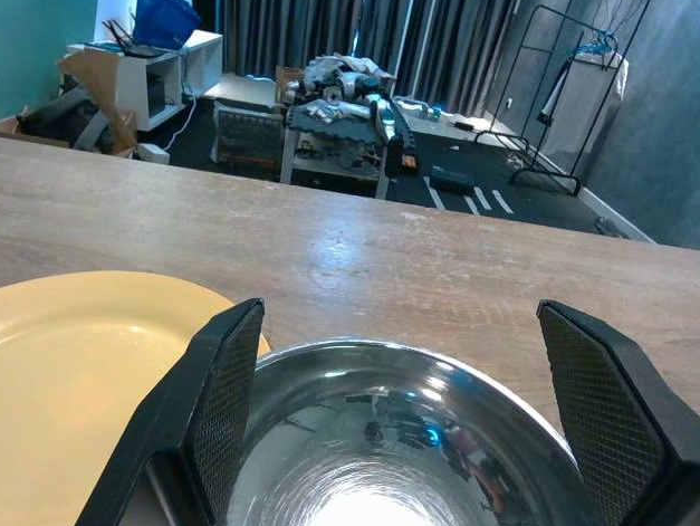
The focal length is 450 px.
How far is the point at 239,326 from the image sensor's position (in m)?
0.09

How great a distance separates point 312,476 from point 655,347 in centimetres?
35.3

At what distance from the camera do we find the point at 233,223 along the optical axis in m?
0.47

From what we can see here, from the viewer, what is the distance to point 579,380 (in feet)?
0.30

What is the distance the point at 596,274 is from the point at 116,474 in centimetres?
55.7

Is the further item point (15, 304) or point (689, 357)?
point (689, 357)

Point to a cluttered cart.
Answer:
(341,116)

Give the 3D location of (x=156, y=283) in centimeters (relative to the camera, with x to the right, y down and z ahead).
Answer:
(-13.8, 1.4, 32.5)

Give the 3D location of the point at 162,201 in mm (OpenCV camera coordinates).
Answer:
(-200, -66, 481)

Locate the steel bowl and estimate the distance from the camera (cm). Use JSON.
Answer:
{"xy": [401, 440], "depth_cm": 23.0}

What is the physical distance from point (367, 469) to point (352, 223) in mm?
326

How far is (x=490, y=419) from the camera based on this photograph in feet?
0.73

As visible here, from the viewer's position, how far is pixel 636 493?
71 mm

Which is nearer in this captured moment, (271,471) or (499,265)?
(271,471)

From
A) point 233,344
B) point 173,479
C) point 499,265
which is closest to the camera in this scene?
point 173,479

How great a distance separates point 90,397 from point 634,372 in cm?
26.1

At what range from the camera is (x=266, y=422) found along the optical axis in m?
0.21

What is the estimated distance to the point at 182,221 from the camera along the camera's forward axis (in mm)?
450

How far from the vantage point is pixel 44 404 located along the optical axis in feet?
0.78
